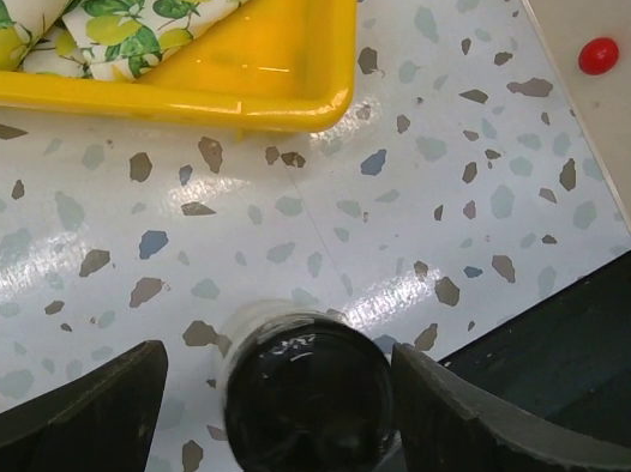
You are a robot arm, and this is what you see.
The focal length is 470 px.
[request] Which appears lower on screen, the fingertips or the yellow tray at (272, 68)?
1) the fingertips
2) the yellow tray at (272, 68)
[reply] 1) the fingertips
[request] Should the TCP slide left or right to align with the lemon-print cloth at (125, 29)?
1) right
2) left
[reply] 2) left
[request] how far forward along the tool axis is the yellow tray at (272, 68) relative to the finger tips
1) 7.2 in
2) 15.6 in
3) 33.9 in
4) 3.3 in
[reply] 1) 7.2 in
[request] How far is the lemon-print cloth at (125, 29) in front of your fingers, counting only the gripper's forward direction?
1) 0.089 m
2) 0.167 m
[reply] 2) 0.167 m
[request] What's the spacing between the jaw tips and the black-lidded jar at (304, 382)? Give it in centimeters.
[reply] 1.3 cm
